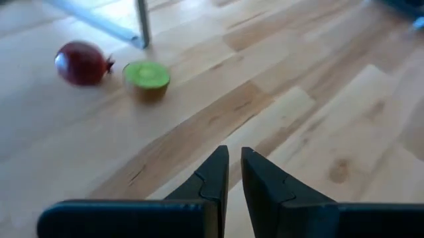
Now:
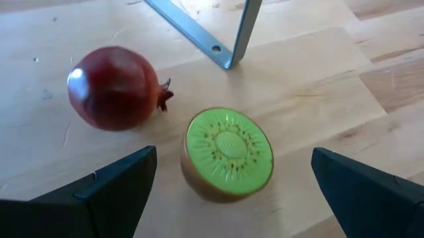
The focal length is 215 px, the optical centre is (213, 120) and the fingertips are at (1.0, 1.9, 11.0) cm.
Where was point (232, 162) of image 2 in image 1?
[150, 78]
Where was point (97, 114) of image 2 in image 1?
[75, 74]
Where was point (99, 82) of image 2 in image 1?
[74, 58]
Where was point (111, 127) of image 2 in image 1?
[84, 82]
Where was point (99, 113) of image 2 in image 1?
[76, 74]
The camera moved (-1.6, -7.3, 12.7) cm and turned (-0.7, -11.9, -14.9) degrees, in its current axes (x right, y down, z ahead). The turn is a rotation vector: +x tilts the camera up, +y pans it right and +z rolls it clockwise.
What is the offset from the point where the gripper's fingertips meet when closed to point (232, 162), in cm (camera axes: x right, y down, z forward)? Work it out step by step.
Same point in image 1: (150, 78)
Lens distortion: small
Corrected for the turn = (150, 78) rotated by (0.7, 11.9, 14.9) degrees = (208, 68)
Parallax in y = 68 − 162 = -94 px
Pixels from centre = 68 − 120 = -52 px
Depth = (focal length × move down − pixels from centre × move ahead) / parallax = (215 × (-7.3) − (-52) × 12.7) / (-94) = (-1569.5 − (-660.4)) / (-94) = -909.1 / (-94) = 9.7 cm
Right of the camera = (x − centre x) × depth / focal length = (232 − 213) × 9.7 / 215 = 0.9 cm
Down from the camera = (y − centre y) × depth / focal length = (162 − 120) × 9.7 / 215 = 1.9 cm
Offset = (right, down, depth) − fingertips = (0.9, 1.9, 9.7) − (1.0, 1.9, 11.0) = (-0.1, 0.0, -1.3) cm
Is that point where the fingertips would close? yes
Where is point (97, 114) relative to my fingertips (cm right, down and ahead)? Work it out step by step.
Same point in image 1: (75, 74)
Lens distortion: small
Corrected for the turn = (75, 74) rotated by (0.7, 11.9, 14.9) degrees = (145, 50)
Parallax in y = 50 − 114 = -64 px
Pixels from centre = 50 − 120 = -70 px
Depth = (focal length × move down − pixels from centre × move ahead) / parallax = (215 × (-7.3) − (-70) × 12.7) / (-64) = (-1569.5 − (-889)) / (-64) = -680.5 / (-64) = 10.6 cm
Right of the camera = (x − centre x) × depth / focal length = (97 − 213) × 10.6 / 215 = -5.7 cm
Down from the camera = (y − centre y) × depth / focal length = (114 − 120) × 10.6 / 215 = -0.3 cm
Offset = (right, down, depth) − fingertips = (-5.7, -0.3, 10.6) − (1.0, 1.9, 11.0) = (-6.7, -2.2, -0.4) cm
Is that point where the fingertips would close? no
